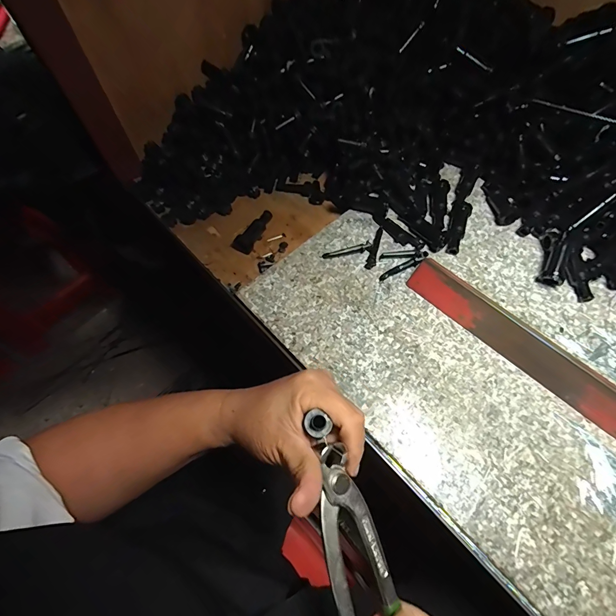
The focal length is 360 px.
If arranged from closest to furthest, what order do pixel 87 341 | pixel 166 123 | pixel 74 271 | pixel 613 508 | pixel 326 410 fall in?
1. pixel 326 410
2. pixel 613 508
3. pixel 166 123
4. pixel 74 271
5. pixel 87 341

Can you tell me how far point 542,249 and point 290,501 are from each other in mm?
419

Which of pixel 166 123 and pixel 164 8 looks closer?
pixel 164 8

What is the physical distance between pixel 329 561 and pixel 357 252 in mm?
313

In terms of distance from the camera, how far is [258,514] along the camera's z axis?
0.406 m

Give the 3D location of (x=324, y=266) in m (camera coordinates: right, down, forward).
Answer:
(0.021, -0.048, 0.428)

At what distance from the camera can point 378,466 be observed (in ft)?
2.028

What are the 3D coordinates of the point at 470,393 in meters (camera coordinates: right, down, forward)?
(0.161, 0.085, 0.353)

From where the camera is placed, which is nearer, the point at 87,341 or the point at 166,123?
the point at 166,123

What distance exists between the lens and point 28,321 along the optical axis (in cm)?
123.6

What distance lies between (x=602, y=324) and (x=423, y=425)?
0.237 m

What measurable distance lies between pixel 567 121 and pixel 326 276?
38.6cm

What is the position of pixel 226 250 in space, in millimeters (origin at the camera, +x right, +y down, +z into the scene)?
(-104, -73, 474)

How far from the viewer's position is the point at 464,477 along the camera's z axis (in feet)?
1.041

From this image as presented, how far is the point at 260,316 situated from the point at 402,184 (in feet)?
0.787

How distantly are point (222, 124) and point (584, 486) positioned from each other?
0.557 m

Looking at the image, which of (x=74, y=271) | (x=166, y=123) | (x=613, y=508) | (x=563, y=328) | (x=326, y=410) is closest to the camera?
(x=326, y=410)

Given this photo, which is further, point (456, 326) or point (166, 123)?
point (166, 123)

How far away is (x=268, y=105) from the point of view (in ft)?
1.629

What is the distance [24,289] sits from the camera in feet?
3.748

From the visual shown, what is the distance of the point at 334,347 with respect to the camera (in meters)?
0.379

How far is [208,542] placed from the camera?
310 millimetres

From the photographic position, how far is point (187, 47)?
45.7 cm
